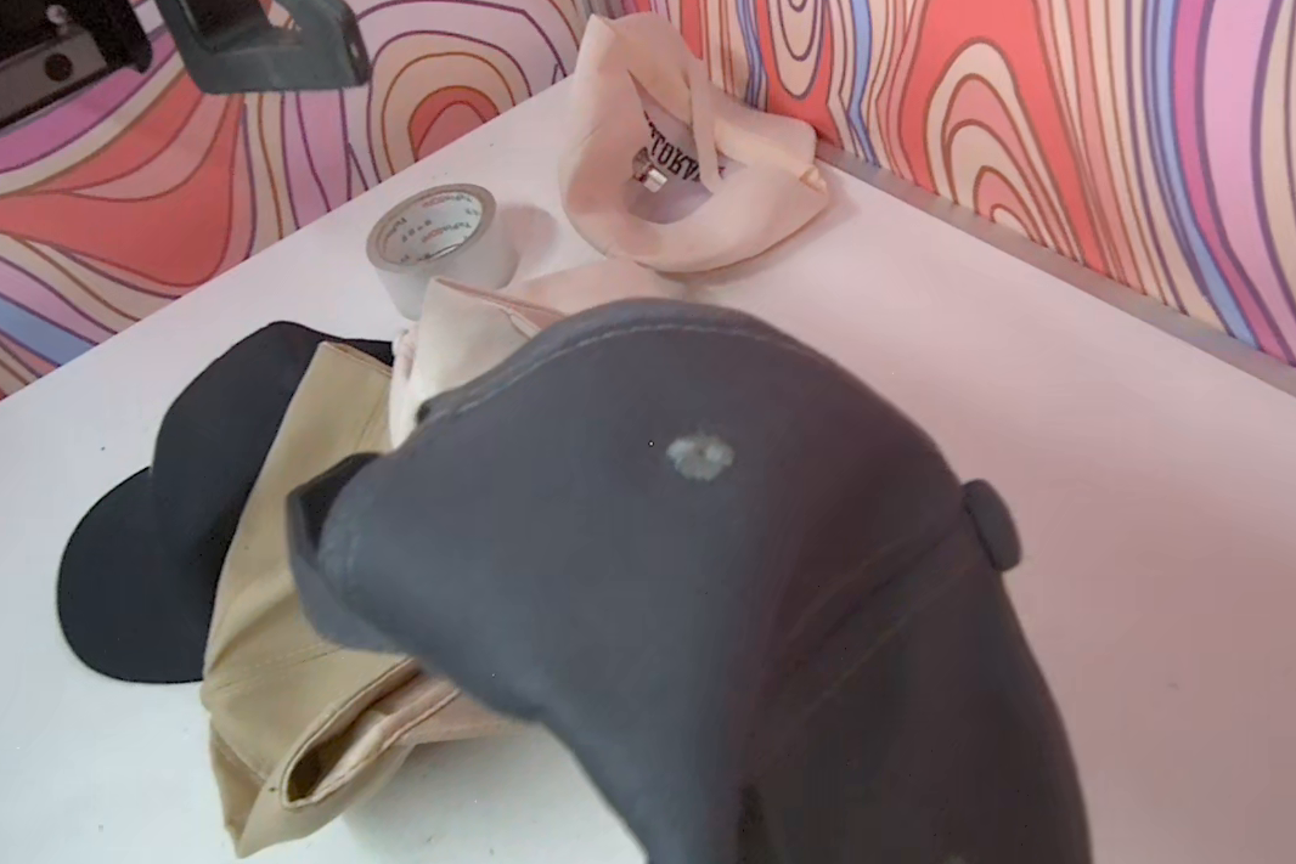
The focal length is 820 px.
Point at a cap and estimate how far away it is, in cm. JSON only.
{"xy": [176, 514], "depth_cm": 40.3}
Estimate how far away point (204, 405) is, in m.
0.419
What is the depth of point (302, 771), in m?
0.309
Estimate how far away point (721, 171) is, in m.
0.651
